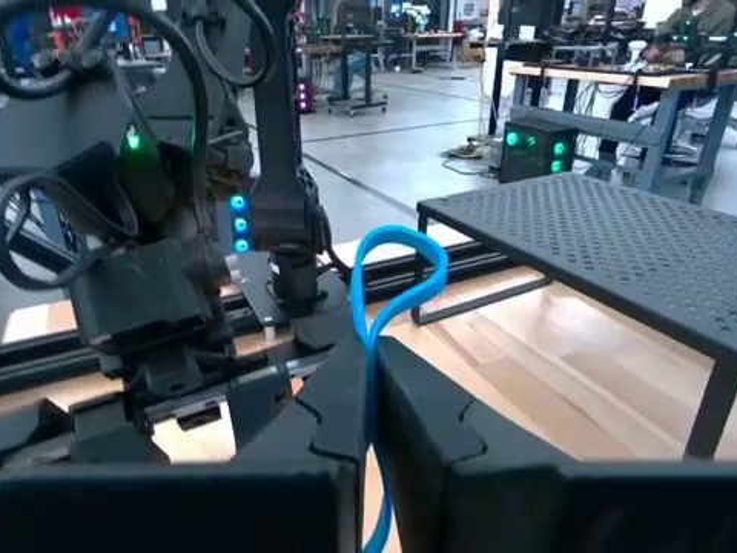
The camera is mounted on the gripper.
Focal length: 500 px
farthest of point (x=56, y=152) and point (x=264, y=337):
point (x=264, y=337)
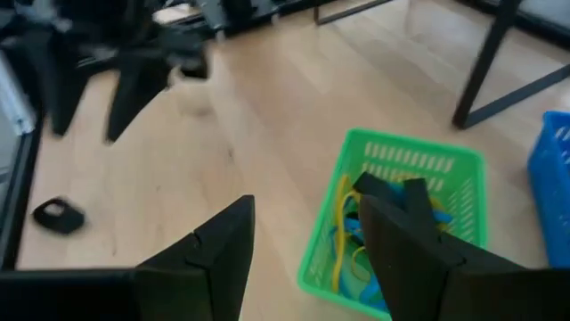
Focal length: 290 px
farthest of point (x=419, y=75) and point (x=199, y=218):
point (x=419, y=75)
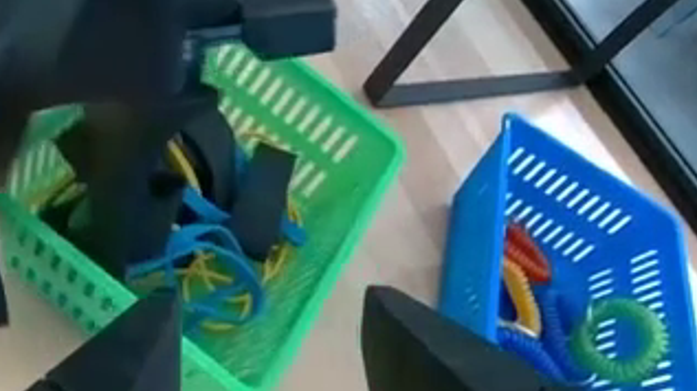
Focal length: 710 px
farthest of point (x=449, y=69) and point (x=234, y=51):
point (x=449, y=69)
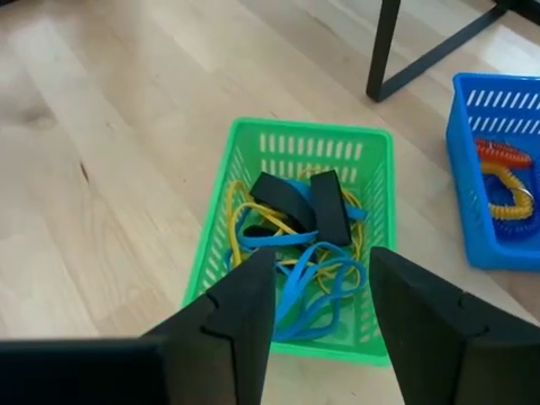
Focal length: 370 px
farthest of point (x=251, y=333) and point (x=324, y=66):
point (x=324, y=66)
